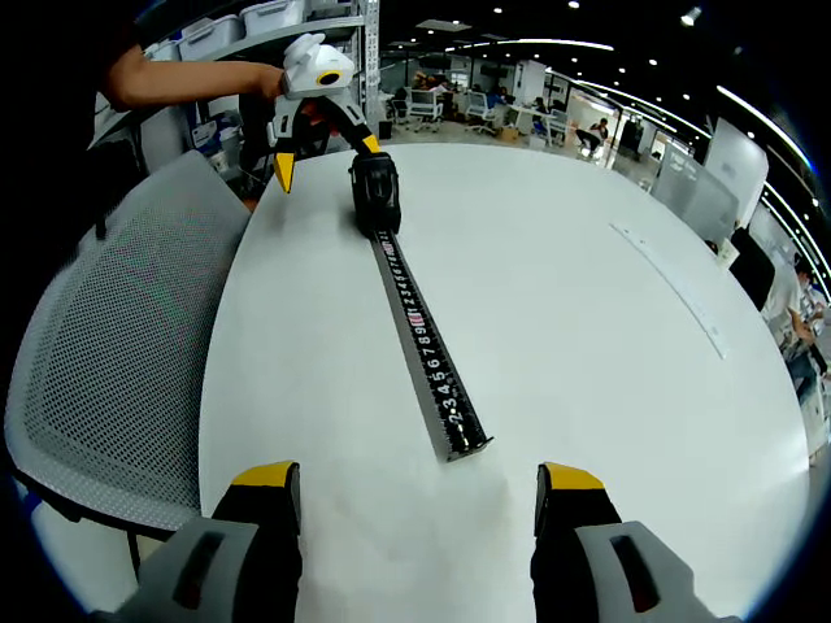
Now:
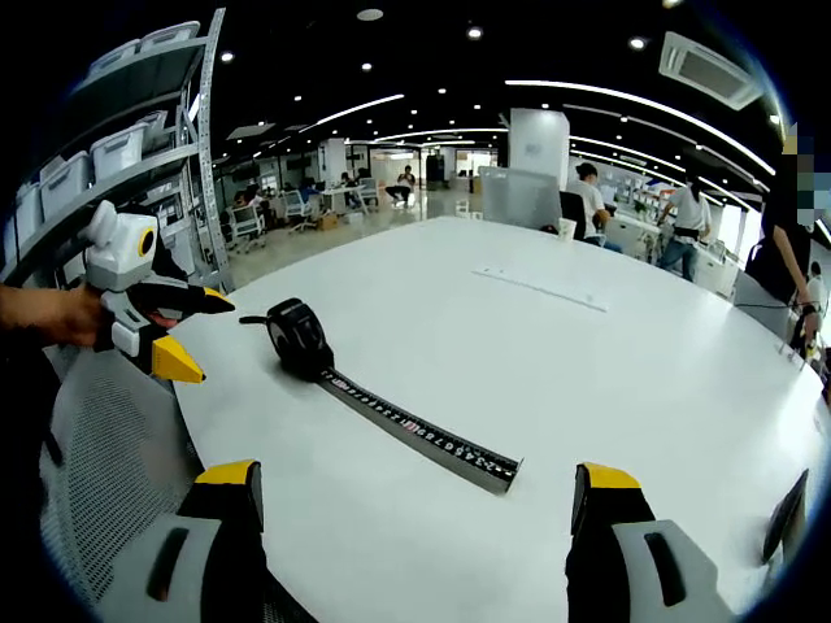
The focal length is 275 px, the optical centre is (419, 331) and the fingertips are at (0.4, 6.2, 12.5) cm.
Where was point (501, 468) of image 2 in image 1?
[464, 431]
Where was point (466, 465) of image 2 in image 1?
[430, 399]
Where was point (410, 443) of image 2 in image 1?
[402, 336]
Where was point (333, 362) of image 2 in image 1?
[397, 229]
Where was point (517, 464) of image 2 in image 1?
[483, 439]
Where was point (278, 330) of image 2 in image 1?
[354, 176]
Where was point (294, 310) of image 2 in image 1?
[374, 161]
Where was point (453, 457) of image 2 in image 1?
[426, 380]
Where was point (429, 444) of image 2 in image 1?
[415, 349]
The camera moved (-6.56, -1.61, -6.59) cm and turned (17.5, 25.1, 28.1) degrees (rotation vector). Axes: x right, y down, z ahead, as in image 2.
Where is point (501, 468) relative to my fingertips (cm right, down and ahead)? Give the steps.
In image 1: (464, 431)
Lens distortion: too large to triangulate
Estimated depth ≈ 19.3 cm
Right of the camera ≈ 6.6 cm
Down from the camera ≈ 11.0 cm
Offset = (right, down, depth) - fingertips = (6.6, 11.0, 19.3) - (0.4, 6.2, 12.5) = (6.2, 4.8, 6.8) cm
Would the fingertips close on that exact spot? no
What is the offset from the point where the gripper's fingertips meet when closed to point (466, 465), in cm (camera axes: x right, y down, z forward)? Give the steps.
In image 1: (430, 399)
Lens distortion: small
With the camera's turn undone = (430, 399) rotated by (-17.5, -25.1, -28.1) degrees = (363, 519)
Shift in x = 363 - 466 = -103 px
Pixels from centre = 363 - 419 = -56 px
Depth = (focal length * move right - pixels from centre * move ahead) / shift = (275 * (-6.56) - (-56) * (-6.59)) / (-103) = (-1804 - 369.04) / (-103) = -2173.04 / (-103) = 21.1 cm
Right of the camera ≈ 4.0 cm
Down from the camera ≈ 11.3 cm
Offset = (right, down, depth) - fingertips = (4.0, 11.3, 21.1) - (0.4, 6.2, 12.5) = (3.6, 5.1, 8.6) cm
Would the fingertips close on that exact spot? no
